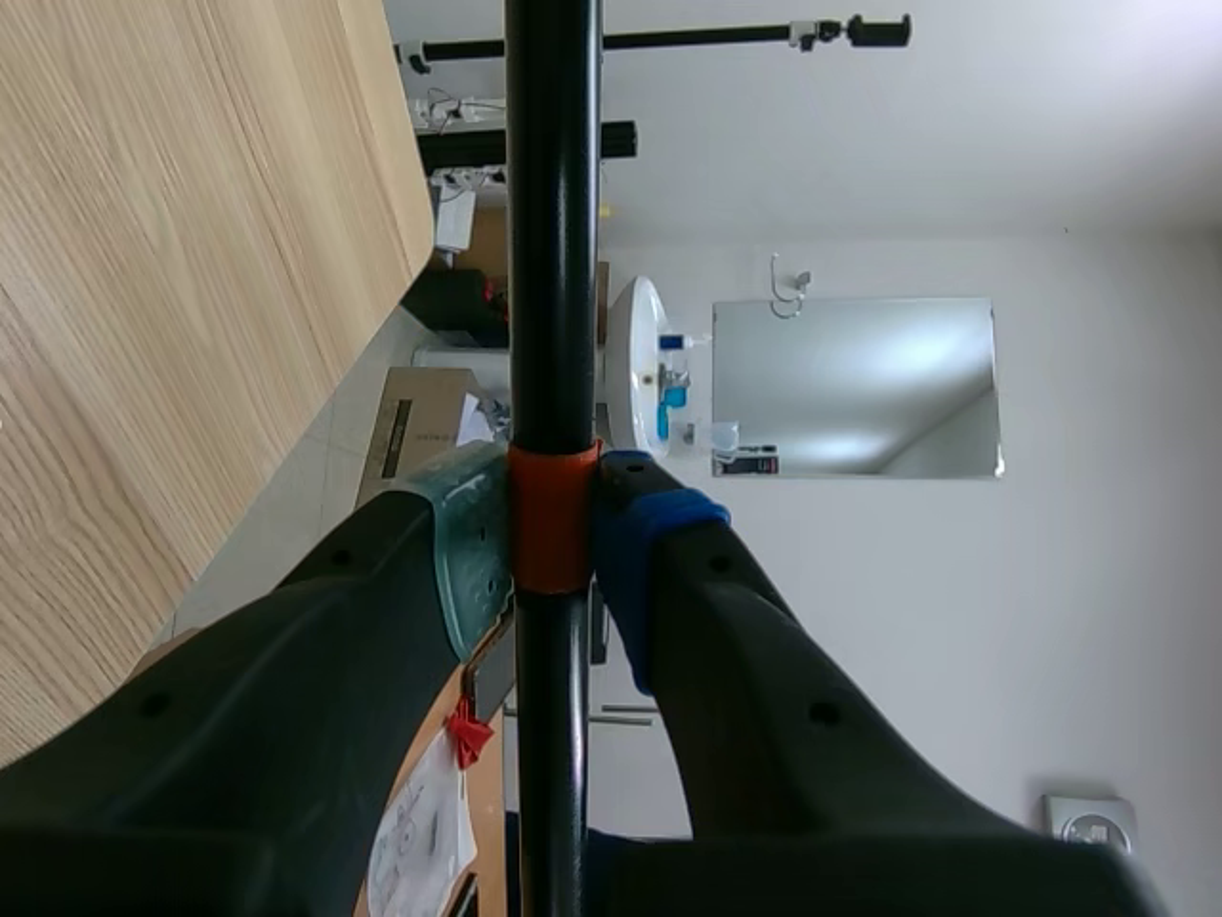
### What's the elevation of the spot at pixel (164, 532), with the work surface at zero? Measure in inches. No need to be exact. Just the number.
0

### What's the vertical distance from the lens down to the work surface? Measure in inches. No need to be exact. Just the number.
11

